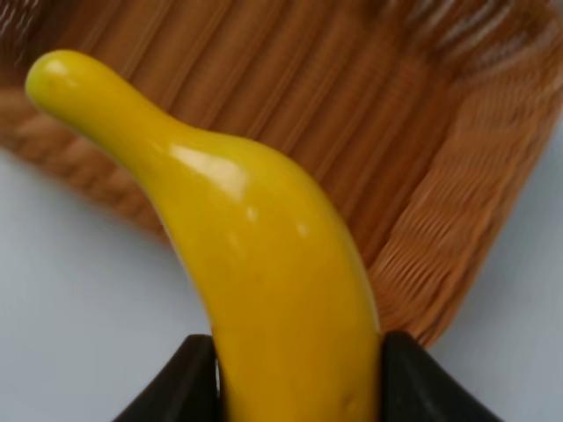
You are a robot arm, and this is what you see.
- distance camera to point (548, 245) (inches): 15.1
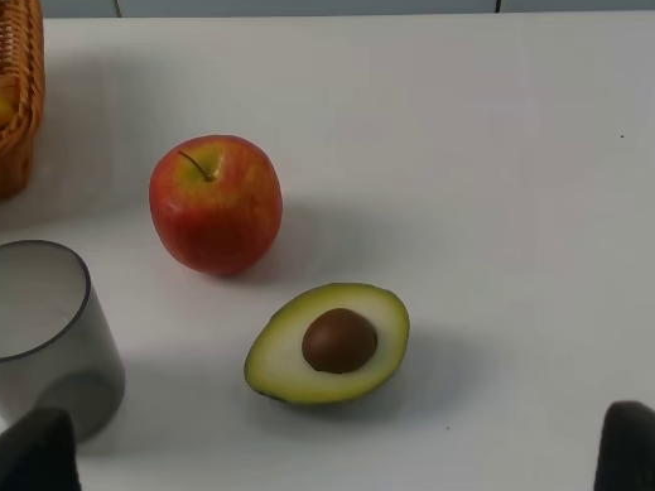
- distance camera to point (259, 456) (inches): 16.1
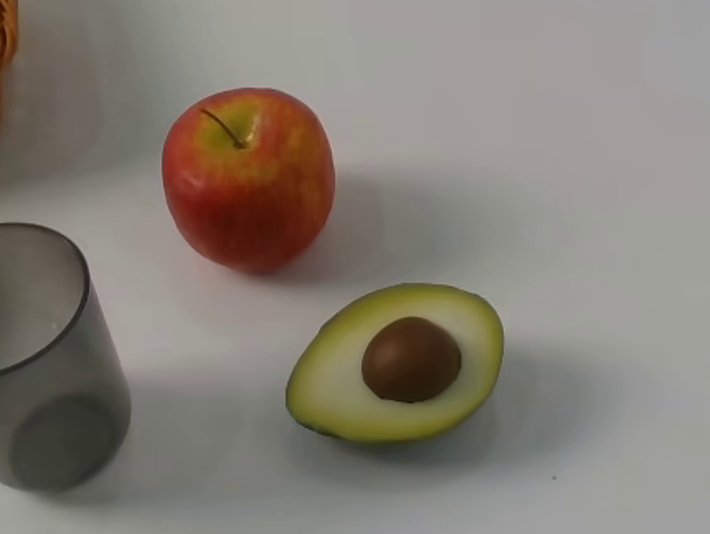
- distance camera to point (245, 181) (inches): 17.1
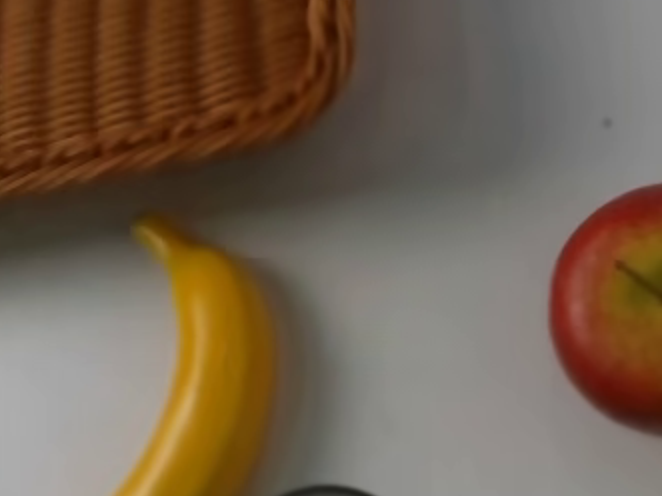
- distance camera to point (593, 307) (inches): 15.2
